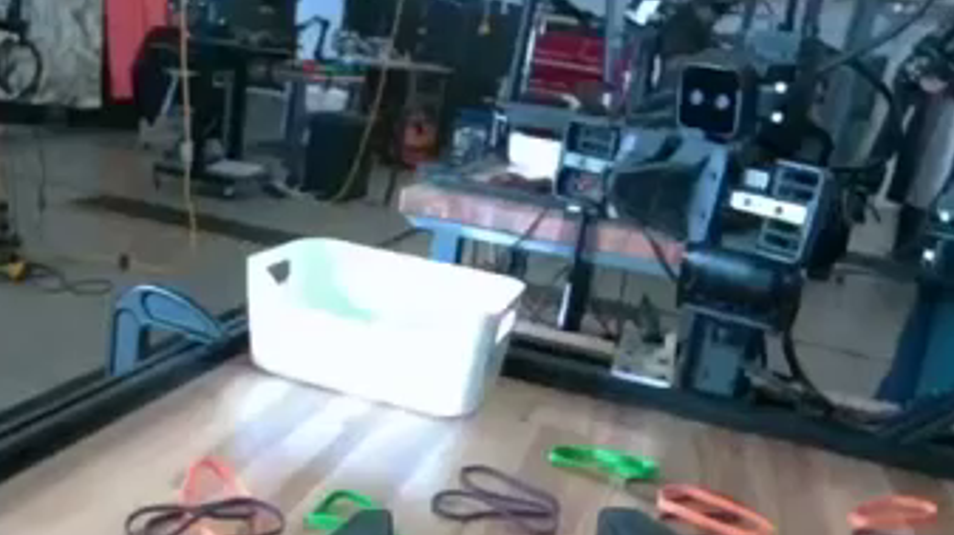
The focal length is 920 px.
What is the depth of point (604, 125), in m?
0.61
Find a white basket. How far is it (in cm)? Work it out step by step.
Position in the image: (380, 326)
Opposite edges: (250, 298), (502, 353)
Span in the image = √((502 - 250)² + (353 - 298)²) = 258 px
Actual span ≈ 18.9 cm
Depth = focal length × actual span / span in the image = 920 × 18.9 / 258 = 67.4 cm
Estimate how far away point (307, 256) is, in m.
0.78
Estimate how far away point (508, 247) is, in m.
1.99
